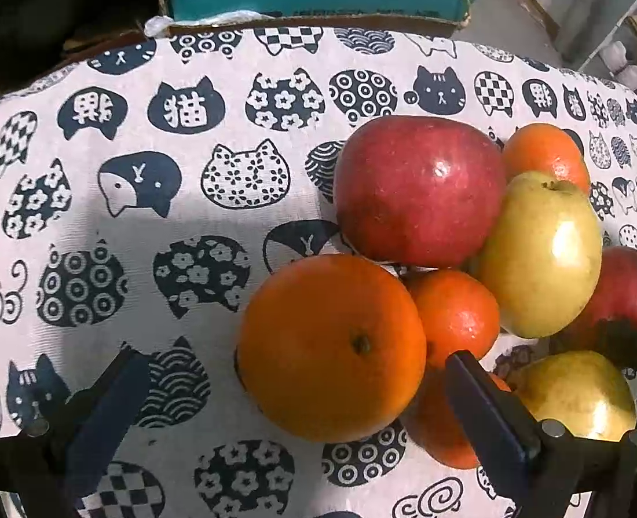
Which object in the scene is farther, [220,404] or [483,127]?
[483,127]

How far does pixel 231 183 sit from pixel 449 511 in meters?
0.195

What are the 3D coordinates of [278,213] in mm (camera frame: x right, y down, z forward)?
(-18, -21, 160)

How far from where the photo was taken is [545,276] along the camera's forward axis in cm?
12.6

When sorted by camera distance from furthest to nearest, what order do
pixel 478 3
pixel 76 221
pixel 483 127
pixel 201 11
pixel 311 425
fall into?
pixel 478 3 → pixel 201 11 → pixel 483 127 → pixel 76 221 → pixel 311 425

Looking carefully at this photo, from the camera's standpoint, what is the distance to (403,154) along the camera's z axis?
11.8 centimetres

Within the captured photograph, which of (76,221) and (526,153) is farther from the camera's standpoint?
(526,153)

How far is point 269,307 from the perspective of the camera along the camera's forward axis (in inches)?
4.25

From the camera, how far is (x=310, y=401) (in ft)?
0.324

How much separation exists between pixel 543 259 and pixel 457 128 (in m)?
0.064

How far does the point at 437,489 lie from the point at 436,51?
10.11 inches

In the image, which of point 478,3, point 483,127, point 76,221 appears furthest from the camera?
point 478,3

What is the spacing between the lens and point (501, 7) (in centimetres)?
102.0

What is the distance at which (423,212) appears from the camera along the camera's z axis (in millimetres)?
119

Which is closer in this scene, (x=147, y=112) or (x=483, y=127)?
(x=147, y=112)

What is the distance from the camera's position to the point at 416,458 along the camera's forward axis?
0.476 ft

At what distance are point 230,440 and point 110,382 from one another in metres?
0.063

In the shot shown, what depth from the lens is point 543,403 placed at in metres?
0.130

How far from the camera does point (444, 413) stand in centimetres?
12.4

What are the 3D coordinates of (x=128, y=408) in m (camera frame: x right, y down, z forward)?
(-0.056, 0.046, 0.089)

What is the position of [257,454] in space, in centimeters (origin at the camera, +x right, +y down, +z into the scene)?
(-2.4, 8.0, 12.8)

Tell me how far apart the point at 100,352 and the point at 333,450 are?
10.4 cm

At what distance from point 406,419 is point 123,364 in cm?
12.0
